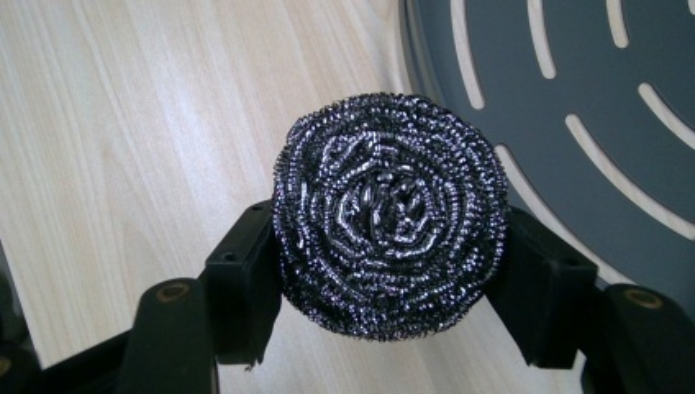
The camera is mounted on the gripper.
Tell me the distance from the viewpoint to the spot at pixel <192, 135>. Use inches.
7.5 inches

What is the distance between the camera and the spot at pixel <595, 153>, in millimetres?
179 millimetres

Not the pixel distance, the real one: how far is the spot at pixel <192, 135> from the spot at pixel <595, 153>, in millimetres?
210 millimetres

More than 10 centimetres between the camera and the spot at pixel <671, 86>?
Yep

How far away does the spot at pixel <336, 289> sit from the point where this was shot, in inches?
2.8 inches

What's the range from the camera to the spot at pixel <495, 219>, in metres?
0.072 metres

